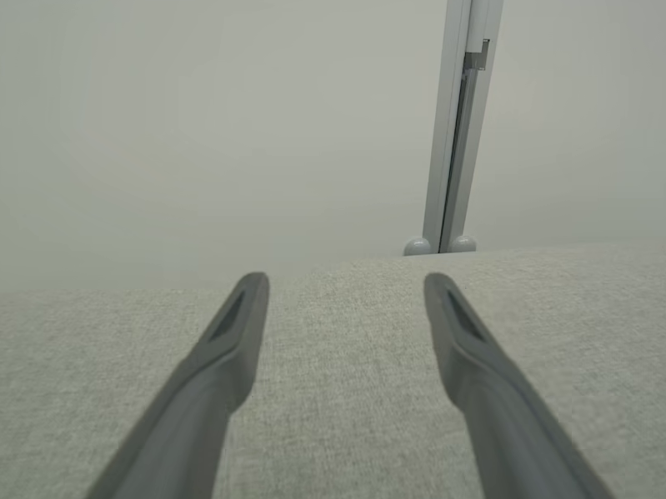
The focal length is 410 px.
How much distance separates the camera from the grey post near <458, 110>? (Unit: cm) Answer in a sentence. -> Measured from the camera, the grey post near <458, 110> is 52.6 cm away.
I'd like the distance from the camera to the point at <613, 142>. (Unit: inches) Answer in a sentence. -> The depth of the point at <613, 142> is 21.6 in.
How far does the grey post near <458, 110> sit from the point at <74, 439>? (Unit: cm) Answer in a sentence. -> Taking depth into account, the point at <74, 439> and the grey post near <458, 110> are 52.4 cm apart.
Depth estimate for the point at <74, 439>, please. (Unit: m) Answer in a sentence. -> The point at <74, 439> appears at a camera distance of 0.137 m.
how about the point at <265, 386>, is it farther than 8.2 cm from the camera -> yep
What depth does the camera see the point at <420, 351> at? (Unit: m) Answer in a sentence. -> The point at <420, 351> appears at a camera distance of 0.173 m.
